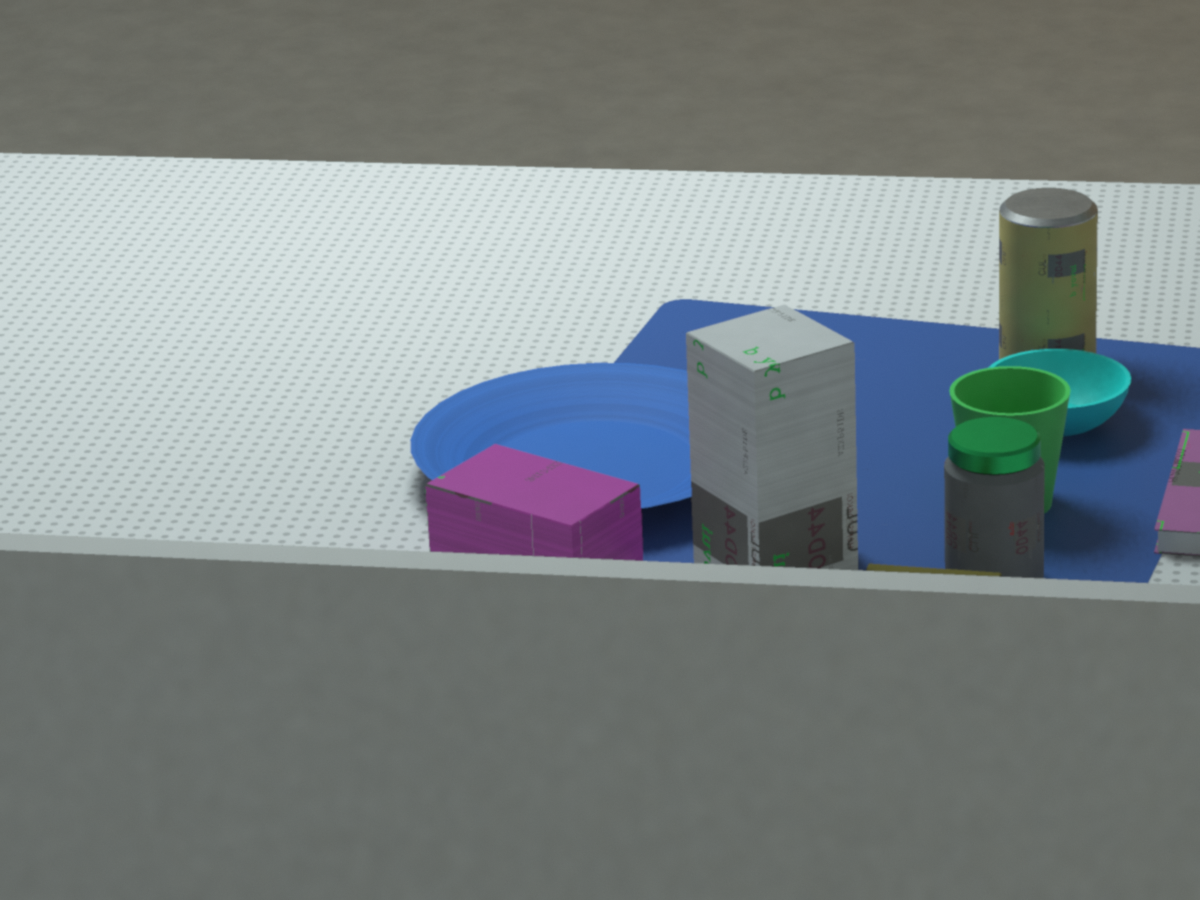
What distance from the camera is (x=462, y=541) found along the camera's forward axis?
2.48 meters

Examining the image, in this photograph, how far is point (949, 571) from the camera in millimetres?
2403

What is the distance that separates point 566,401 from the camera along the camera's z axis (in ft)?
8.96

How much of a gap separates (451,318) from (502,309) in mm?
39

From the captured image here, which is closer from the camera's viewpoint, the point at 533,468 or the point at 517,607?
the point at 517,607

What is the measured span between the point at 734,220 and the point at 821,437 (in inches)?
27.50

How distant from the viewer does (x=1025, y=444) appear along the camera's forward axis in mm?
2429

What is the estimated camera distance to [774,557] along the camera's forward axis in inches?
93.97

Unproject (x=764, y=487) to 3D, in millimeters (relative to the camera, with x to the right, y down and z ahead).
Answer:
(96, 22, 2364)

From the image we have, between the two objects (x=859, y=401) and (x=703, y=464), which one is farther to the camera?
(x=859, y=401)

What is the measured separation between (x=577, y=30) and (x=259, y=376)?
310.5 centimetres

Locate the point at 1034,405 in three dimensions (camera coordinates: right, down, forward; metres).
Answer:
(0.278, -0.028, 2.586)

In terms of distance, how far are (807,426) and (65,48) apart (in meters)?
3.68

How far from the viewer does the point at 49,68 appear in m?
5.81

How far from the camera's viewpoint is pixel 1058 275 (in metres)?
2.71

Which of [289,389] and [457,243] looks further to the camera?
[457,243]

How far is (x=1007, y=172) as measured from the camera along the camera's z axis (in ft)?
17.32
